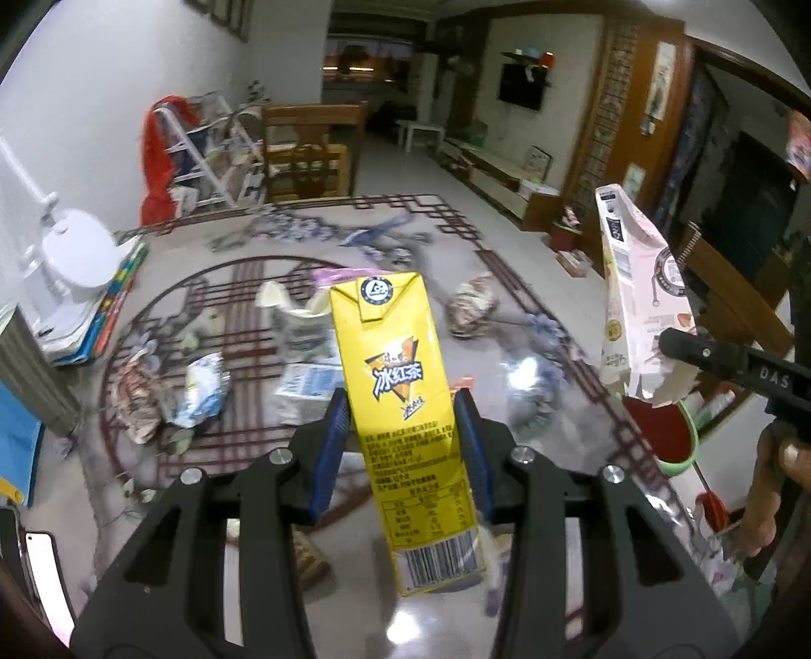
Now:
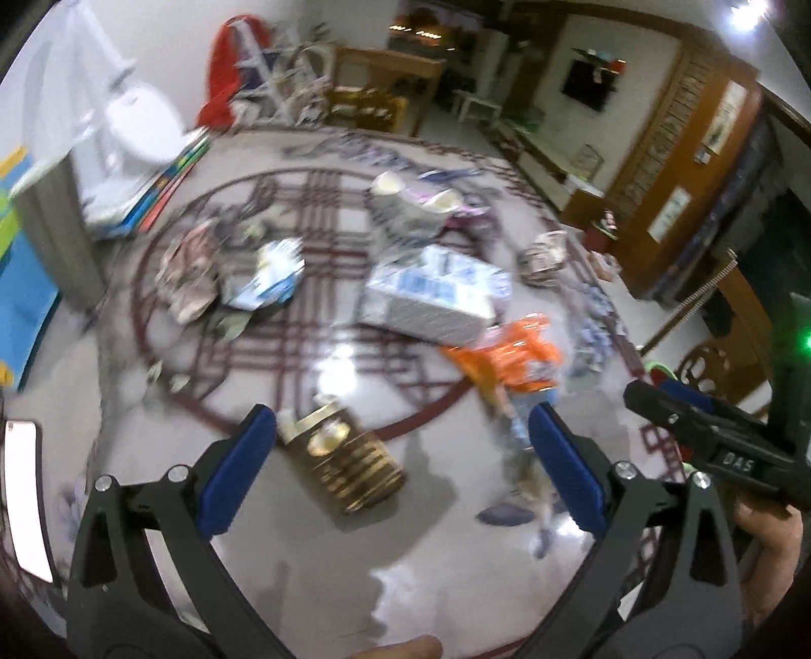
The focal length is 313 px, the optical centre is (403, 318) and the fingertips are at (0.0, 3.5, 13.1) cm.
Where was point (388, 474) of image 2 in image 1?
[311, 563]
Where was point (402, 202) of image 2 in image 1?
[282, 314]
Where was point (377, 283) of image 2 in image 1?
[284, 390]
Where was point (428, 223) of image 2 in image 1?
[312, 328]
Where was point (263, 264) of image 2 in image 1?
[192, 384]
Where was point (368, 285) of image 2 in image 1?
[275, 394]
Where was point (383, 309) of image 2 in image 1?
[295, 414]
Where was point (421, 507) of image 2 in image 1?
[359, 585]
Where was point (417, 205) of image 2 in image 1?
[296, 315]
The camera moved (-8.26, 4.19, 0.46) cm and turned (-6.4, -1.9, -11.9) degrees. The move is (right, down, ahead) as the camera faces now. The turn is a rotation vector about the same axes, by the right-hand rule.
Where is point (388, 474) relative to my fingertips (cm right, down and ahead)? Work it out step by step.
In image 1: (311, 563)
Lens distortion: too large to triangulate
Depth ≈ 18.1 cm
Right of the camera ≈ -1.0 cm
Down from the camera ≈ 9.9 cm
Offset = (right, down, depth) - fingertips = (-1.0, 9.9, 18.1) - (0.0, 3.5, 13.1) = (-1.0, 6.4, 5.0) cm
Between the fingers? no
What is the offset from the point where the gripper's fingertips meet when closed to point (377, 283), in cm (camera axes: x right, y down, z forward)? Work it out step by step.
In image 1: (284, 390)
Lens distortion: too large to triangulate
Depth ≈ 26.0 cm
Right of the camera = (x - centre x) · depth / focal length = (377 - 403) · 26.0 / 313 = -2.2 cm
Down from the camera = (y - centre y) · depth / focal length = (283 - 318) · 26.0 / 313 = -2.9 cm
Offset = (right, down, depth) - fingertips = (-2.2, -2.9, 26.0) - (0.0, 3.5, 13.1) = (-2.2, -6.4, 12.9) cm
Between the fingers? no
